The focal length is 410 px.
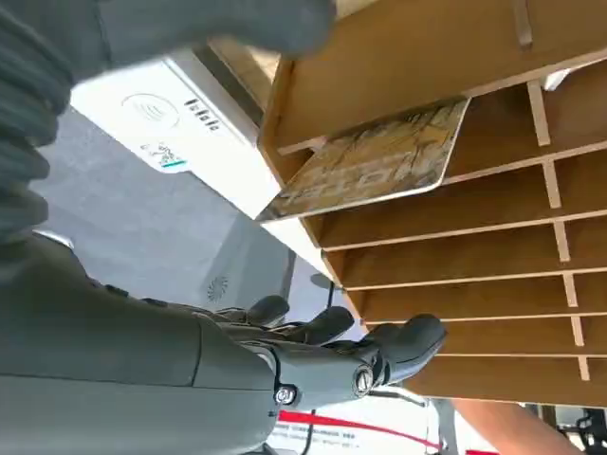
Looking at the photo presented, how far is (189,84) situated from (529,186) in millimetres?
166

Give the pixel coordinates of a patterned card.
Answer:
(373, 161)

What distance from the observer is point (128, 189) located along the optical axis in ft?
6.711

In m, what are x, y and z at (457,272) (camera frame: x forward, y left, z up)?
(0.177, -0.068, -0.020)

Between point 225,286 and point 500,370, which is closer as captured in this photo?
point 500,370

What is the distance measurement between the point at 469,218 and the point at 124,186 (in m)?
2.093

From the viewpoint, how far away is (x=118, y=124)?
0.243 metres

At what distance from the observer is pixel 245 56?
220 mm

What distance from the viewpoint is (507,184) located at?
0.161m

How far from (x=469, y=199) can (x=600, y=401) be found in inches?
5.07

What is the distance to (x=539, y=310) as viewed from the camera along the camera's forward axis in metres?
0.177

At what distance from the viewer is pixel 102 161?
185.1 cm

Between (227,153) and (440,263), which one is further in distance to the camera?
(227,153)

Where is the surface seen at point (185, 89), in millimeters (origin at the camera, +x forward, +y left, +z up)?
(213, 60, 71)

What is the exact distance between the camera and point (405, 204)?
18.2 centimetres

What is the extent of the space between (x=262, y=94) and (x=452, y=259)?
0.469ft

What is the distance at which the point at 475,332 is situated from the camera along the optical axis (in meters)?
0.212

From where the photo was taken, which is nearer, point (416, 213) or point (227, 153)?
point (416, 213)
